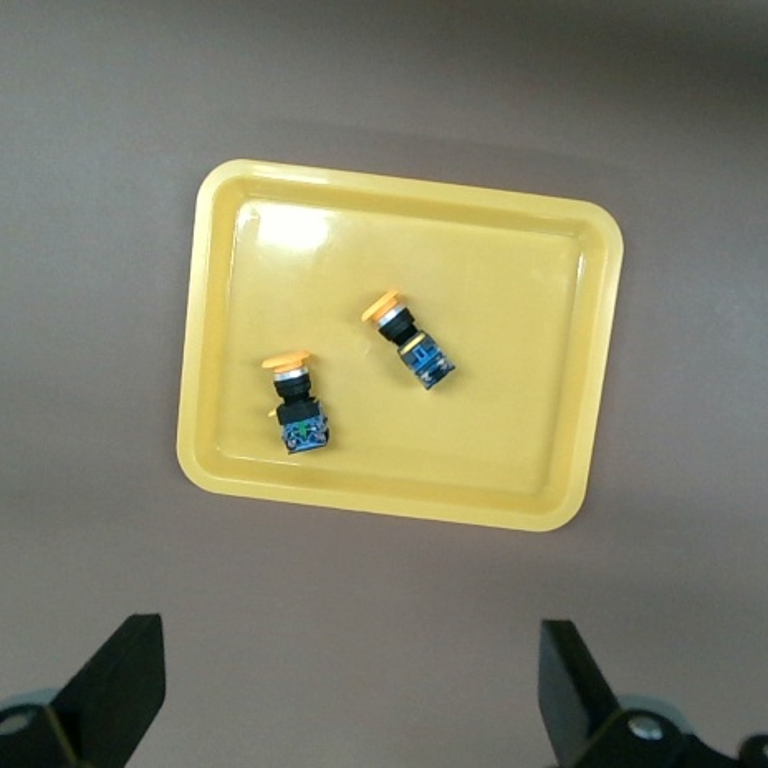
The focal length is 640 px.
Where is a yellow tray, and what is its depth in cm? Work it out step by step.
Location: (504, 273)
Endpoints: (187, 321), (603, 371)
Size in the image = sqrt((603 - 187)**2 + (371 - 321)**2) = 419 px
Physical size ~ 33.7 cm
Distance from the camera = focal length * physical size / size in the image = 640 * 33.7 / 419 = 51.5 cm
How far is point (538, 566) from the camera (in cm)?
55.6
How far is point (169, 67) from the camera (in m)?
0.511
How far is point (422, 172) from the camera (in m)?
0.519
